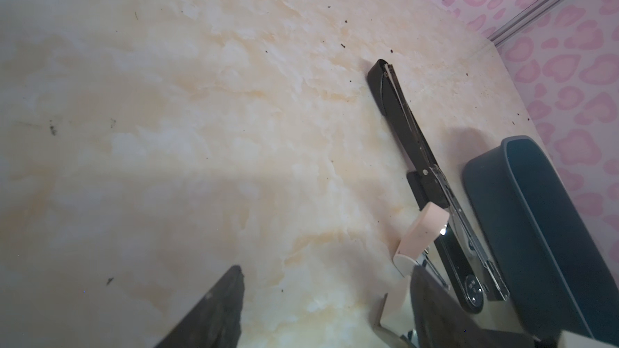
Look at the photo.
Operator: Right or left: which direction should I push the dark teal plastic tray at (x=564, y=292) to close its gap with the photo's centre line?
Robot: left
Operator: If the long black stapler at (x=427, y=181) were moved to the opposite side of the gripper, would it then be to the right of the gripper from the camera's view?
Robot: no
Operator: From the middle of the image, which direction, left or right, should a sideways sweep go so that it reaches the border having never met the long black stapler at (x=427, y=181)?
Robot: left
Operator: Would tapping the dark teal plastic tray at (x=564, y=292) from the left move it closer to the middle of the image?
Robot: no
